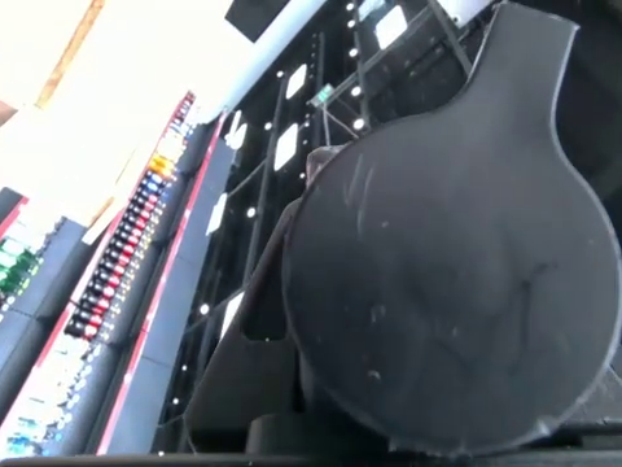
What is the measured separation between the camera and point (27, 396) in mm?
2138

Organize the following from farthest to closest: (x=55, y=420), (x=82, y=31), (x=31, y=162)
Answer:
(x=55, y=420)
(x=31, y=162)
(x=82, y=31)

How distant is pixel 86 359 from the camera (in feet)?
7.914

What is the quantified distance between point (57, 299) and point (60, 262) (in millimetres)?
225

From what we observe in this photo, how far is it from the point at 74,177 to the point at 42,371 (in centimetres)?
184.9

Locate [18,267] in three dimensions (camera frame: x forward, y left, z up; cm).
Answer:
(227.4, 148.9, -17.6)

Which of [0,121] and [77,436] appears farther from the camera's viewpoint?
[77,436]

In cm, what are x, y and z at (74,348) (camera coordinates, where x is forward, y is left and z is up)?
(238.4, 127.2, -62.0)

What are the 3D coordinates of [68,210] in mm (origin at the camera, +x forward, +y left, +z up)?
(871, 477, 45)

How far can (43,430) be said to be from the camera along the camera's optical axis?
2.130 metres

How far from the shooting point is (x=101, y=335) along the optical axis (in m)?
2.520

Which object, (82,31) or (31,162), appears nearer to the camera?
(82,31)

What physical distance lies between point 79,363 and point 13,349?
30.9cm

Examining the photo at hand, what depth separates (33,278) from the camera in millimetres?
2469

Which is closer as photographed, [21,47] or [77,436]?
[21,47]

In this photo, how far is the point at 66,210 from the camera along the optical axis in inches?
34.28

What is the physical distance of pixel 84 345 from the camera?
2.431 m

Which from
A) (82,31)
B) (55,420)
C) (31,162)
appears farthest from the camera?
(55,420)

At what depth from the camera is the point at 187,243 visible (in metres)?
3.252

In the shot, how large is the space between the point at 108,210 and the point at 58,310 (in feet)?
6.384

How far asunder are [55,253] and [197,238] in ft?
3.227

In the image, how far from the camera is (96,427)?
2306 mm

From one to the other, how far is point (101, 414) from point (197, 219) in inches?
60.17
